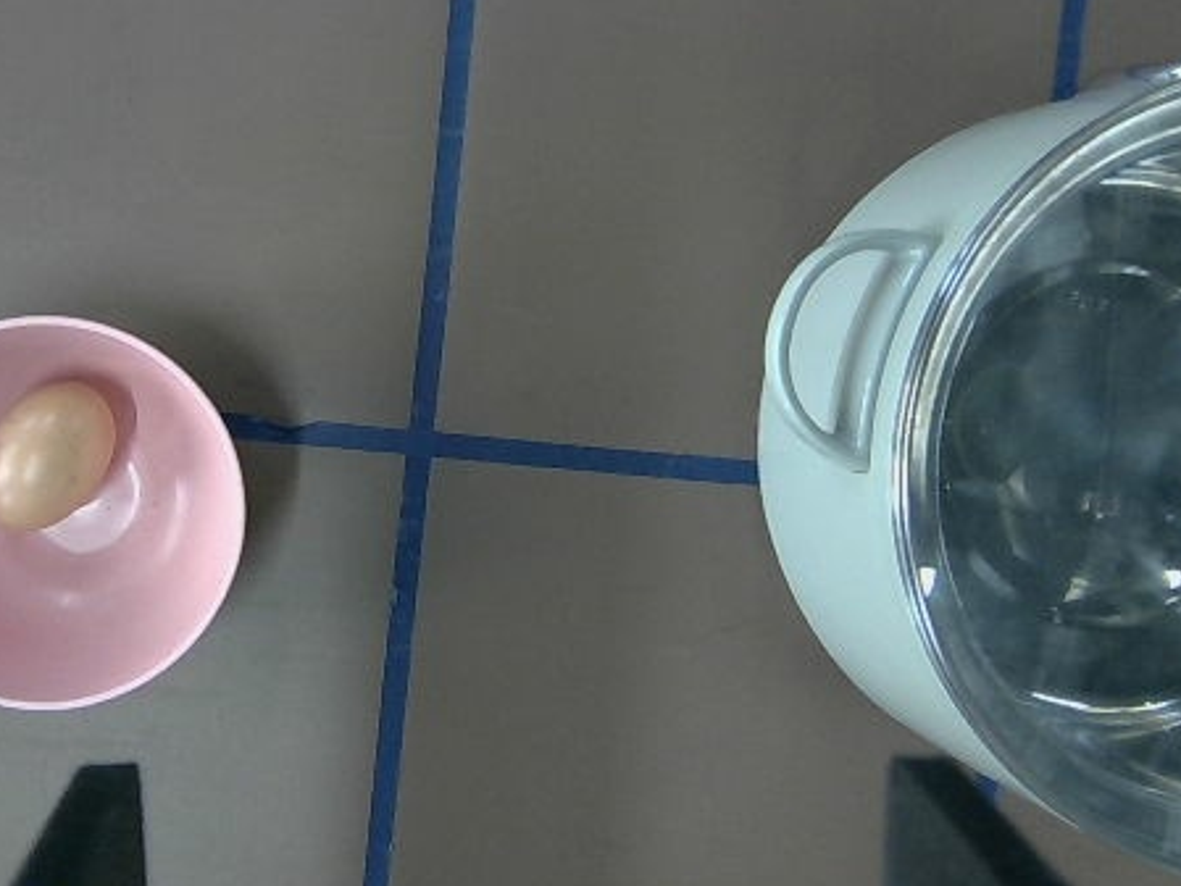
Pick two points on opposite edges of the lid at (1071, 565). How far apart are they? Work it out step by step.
Physical size ≈ 20.3 cm
Edge pixels: (1071, 138), (1071, 818)
Apparent size = 818 − 138 = 680 px
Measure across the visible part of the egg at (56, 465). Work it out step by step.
Physical size ≈ 4.3 cm
Edge pixels: (5, 414), (89, 498)
Apparent size = √((89 − 5)² + (498 − 414)²) = 119 px
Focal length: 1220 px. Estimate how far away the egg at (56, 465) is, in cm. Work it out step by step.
Distance = focal length × physical size / apparent size = 1220 × 4.3 / 119 = 44.1 cm
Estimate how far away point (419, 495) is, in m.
0.476
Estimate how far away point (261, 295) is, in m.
0.472
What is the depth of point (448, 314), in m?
0.475
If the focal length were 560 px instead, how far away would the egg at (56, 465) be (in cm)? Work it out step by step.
Distance = focal length × physical size / apparent size = 560 × 4.3 / 119 = 20.2 cm
